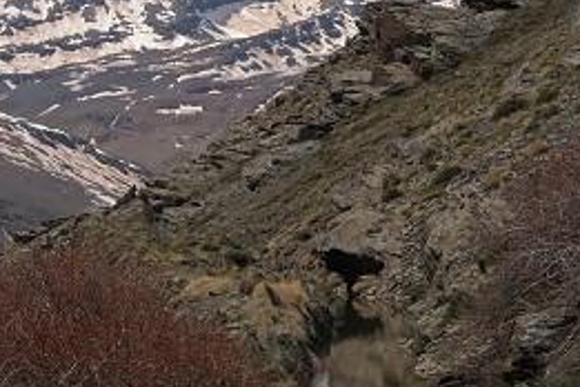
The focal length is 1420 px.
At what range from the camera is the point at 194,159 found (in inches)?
3073

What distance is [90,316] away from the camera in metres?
16.5

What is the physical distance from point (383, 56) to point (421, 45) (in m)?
3.53

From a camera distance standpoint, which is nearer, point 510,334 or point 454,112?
point 510,334

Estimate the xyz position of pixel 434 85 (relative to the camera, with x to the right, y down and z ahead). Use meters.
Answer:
(7.01, -5.22, 69.86)

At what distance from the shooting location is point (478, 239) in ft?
115

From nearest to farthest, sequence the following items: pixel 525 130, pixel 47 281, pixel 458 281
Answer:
pixel 47 281, pixel 458 281, pixel 525 130

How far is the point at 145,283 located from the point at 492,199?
20794 mm

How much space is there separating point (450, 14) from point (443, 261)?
41375 mm

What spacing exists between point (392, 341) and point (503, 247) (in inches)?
370

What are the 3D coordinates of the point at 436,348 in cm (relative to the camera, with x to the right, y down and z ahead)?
(356, 376, 3448)

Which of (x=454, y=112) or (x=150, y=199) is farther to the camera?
(x=150, y=199)

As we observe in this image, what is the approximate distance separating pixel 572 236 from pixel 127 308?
1103 centimetres

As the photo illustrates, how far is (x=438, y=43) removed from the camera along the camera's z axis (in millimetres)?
73999

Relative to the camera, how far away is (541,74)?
179 ft

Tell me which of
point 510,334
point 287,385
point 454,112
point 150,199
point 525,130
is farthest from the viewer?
point 150,199

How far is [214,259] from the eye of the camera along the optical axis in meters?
47.3

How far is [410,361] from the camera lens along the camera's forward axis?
35.3 meters

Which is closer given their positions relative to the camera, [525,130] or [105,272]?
[105,272]

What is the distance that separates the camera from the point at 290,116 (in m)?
77.3

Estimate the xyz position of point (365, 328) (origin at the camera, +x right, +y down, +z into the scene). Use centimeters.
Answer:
(226, 403, 4243)

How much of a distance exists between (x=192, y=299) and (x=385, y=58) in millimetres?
46151

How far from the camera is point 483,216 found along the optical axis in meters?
36.4
